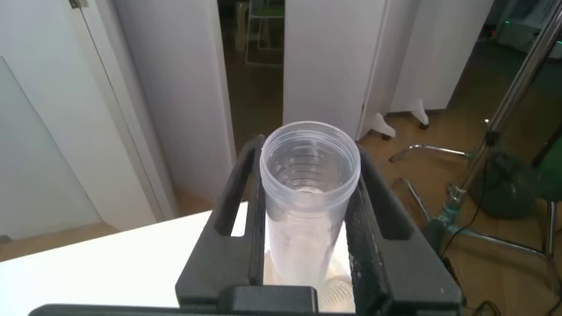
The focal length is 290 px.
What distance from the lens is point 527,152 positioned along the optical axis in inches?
63.24

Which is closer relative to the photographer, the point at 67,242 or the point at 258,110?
the point at 67,242

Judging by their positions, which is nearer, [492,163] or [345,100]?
[492,163]

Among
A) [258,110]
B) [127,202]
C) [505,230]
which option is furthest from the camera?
[258,110]

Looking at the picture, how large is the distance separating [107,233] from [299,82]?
103.8 cm

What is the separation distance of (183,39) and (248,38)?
73.22 inches

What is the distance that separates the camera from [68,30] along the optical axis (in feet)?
1.908

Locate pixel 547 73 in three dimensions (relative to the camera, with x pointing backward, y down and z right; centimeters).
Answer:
(-237.6, -73.9, 226.1)

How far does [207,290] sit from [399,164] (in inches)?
59.29

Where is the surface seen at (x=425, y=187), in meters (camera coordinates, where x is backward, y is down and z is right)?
(-1.318, 0.122, 0.680)

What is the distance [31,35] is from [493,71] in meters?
2.936

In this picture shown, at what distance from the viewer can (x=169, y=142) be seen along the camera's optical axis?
1.042 m

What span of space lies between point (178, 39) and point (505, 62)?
295.4 cm

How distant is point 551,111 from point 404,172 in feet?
4.693

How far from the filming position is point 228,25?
3028 millimetres

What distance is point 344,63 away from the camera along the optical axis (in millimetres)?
1247

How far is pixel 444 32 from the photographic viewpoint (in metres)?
1.484

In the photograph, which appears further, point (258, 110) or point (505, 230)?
point (258, 110)

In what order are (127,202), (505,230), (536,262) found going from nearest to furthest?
1. (127,202)
2. (536,262)
3. (505,230)

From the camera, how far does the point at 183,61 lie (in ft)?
2.636

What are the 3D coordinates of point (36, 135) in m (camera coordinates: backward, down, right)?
(-0.906, -0.082, -0.779)

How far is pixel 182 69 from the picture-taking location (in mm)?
822

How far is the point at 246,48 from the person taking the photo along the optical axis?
100.59 inches
